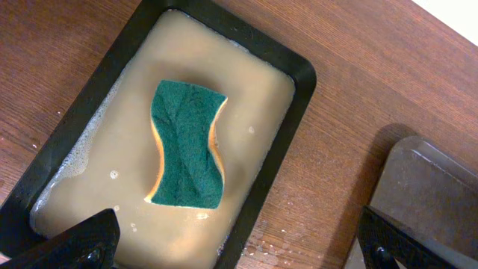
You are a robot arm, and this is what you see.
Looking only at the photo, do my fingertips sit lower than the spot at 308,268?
No.
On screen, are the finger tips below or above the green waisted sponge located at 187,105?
The finger tips appear below the green waisted sponge located at 187,105 in the image.
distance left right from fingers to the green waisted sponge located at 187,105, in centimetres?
Looks like 4.9 cm left.
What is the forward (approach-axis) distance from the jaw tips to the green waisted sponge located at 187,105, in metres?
Roughly 0.147 m.
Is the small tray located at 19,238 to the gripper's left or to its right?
Easy: left.
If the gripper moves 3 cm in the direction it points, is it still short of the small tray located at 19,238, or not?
Yes.
